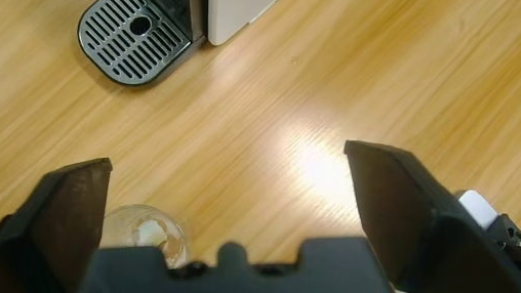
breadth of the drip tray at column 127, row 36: 8.3 cm
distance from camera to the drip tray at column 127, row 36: 26.8 cm
